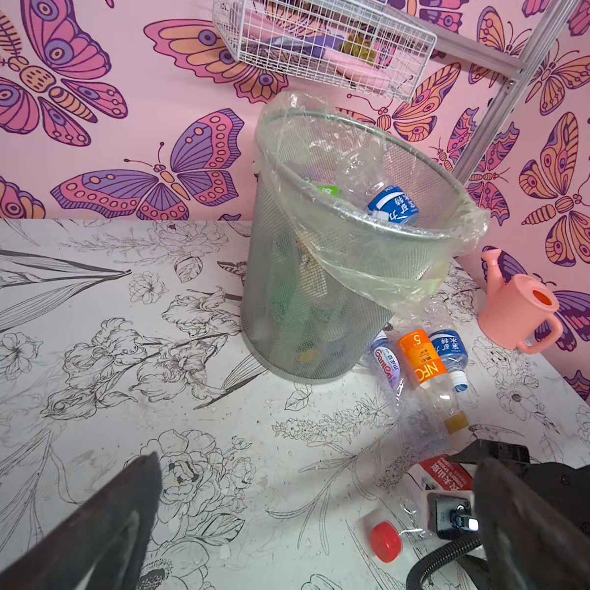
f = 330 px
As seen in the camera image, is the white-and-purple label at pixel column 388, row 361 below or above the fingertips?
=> above
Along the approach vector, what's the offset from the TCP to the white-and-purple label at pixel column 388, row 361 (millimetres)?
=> 345
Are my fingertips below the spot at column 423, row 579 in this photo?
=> no
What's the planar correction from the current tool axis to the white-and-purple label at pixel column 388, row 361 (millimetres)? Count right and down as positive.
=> [108, 235]
